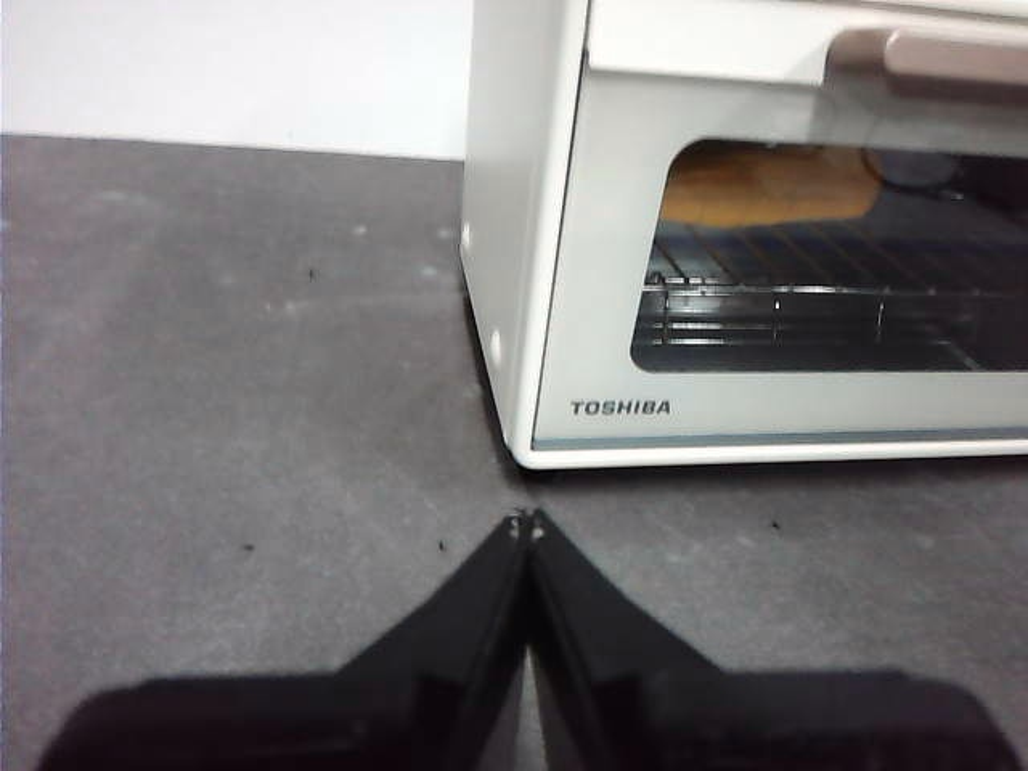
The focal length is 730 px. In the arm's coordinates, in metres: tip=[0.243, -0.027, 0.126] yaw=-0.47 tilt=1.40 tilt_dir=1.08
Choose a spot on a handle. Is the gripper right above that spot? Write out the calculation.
Handle: at (916, 63)
Where the gripper would land: below the image
Offset right in the image ≈ 0.098 m
Offset up in the image ≈ 0.123 m
Image right, in the arm's axes = (cos(yaw), sin(yaw)) = (cos(-0.47), sin(-0.47)) = (0.892, -0.453)
Image up, in the arm's axes = (-sin(yaw), cos(yaw)) = (0.453, 0.892)
Move = offset right × image right + offset up × image up = 0.098 × (0.892, -0.453) + 0.123 × (0.453, 0.892) = (0.143, 0.065) m
New position = tip + move = (0.243, -0.027) + (0.143, 0.065) = (0.386, 0.038) m
Distance to move = √(0.143² + 0.065²) = 0.157 m
Lined up (within 0.02 m)? 0.157 ≥ 0.02, so no
